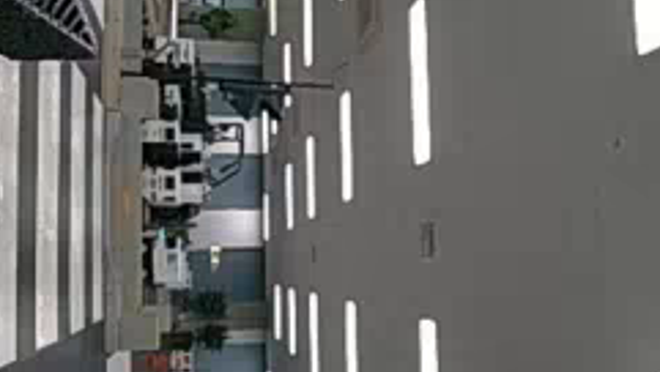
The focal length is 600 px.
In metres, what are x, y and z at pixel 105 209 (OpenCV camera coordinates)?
(-2.390, 0.251, 6.273)

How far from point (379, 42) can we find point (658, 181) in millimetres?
3949

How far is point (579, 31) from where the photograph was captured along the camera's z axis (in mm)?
2661

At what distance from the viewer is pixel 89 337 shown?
538.2 cm

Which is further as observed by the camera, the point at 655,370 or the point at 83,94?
the point at 83,94

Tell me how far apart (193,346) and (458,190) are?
9600 millimetres

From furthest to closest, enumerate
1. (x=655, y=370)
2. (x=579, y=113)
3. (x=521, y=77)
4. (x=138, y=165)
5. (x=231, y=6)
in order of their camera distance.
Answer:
(x=231, y=6) > (x=138, y=165) > (x=521, y=77) > (x=579, y=113) > (x=655, y=370)

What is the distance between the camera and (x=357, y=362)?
20.676 ft

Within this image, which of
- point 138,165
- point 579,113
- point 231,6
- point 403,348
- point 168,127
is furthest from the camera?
point 231,6

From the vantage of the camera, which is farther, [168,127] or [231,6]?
[231,6]

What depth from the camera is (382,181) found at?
5612 millimetres

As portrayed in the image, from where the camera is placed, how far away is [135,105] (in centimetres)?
678.7

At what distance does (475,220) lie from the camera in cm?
364.8

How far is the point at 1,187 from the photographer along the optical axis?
3165 millimetres

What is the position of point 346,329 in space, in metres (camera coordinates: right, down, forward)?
(0.187, 1.667, 6.795)

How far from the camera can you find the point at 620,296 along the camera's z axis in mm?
2325

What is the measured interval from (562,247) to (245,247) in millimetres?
10113

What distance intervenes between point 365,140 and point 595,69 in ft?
12.150

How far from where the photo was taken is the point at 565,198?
107.23 inches

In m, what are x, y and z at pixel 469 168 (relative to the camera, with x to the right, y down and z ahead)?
(0.864, -0.106, 3.727)

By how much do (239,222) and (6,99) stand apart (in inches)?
361.32

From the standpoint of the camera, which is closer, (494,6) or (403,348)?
(494,6)

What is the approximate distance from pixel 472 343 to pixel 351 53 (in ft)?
13.332
